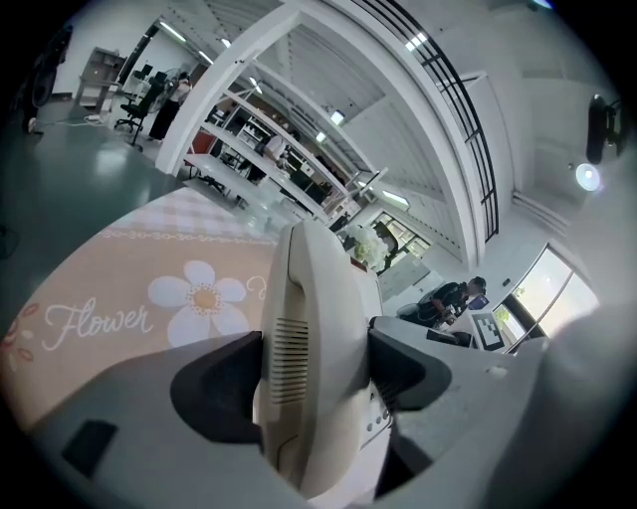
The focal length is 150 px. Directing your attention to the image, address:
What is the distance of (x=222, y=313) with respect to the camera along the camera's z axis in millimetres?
228

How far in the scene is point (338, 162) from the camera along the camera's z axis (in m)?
5.33

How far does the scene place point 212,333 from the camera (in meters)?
0.19

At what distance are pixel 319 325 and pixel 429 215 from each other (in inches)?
170.82

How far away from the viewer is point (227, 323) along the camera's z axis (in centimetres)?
22.2

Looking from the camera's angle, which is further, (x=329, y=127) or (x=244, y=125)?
(x=244, y=125)

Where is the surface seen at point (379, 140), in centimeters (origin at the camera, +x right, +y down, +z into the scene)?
(125.3, -226.6, 242.2)

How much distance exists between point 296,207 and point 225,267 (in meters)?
2.18

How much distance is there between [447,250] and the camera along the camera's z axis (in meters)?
3.10

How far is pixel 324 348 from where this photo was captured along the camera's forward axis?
0.07 meters

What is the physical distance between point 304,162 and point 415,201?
4.13 meters

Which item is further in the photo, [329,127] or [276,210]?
[276,210]

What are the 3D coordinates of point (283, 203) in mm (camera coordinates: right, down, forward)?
(-527, -826, 2298)

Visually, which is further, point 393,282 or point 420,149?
point 393,282

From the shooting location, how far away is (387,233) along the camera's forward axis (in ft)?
3.63

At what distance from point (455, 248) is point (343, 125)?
12.662ft

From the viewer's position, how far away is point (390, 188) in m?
3.70

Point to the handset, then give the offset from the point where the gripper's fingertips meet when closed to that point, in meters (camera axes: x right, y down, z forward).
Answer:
(318,319), offset (-0.007, -0.018, -0.033)
